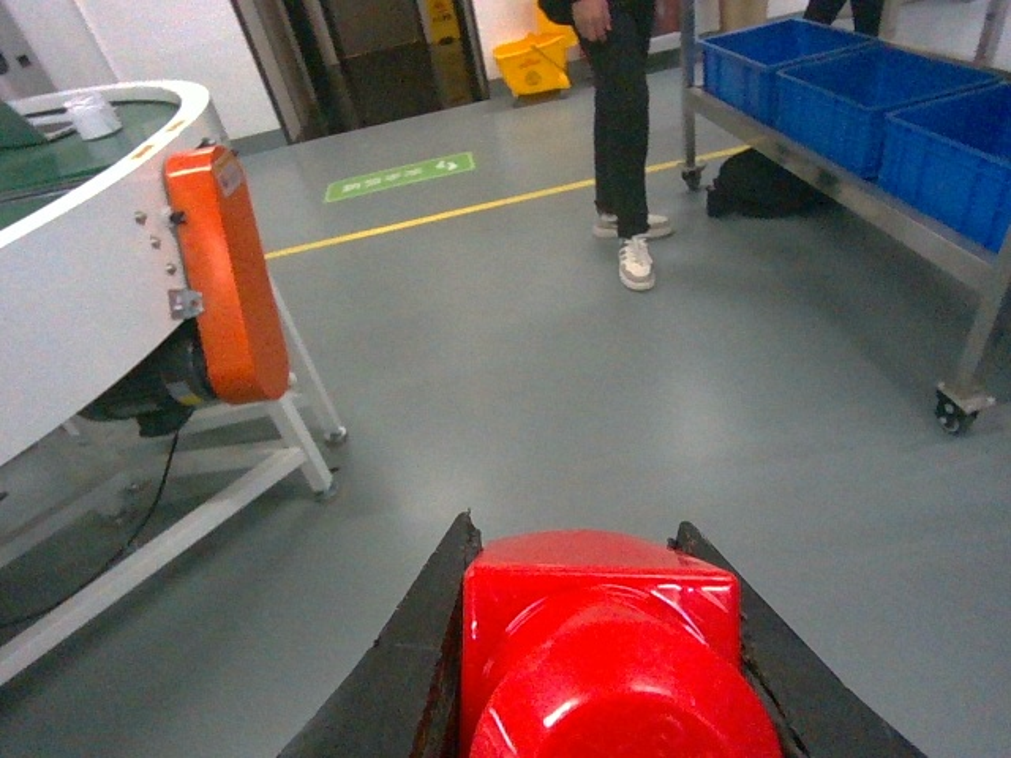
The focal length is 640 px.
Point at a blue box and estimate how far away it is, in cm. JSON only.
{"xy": [945, 165], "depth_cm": 126.6}
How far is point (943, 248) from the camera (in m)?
1.272
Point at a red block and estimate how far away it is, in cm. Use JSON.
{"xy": [602, 635], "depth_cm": 6.4}
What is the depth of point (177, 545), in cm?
130.5
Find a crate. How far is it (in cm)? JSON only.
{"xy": [838, 98], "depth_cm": 153.4}
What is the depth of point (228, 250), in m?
1.059
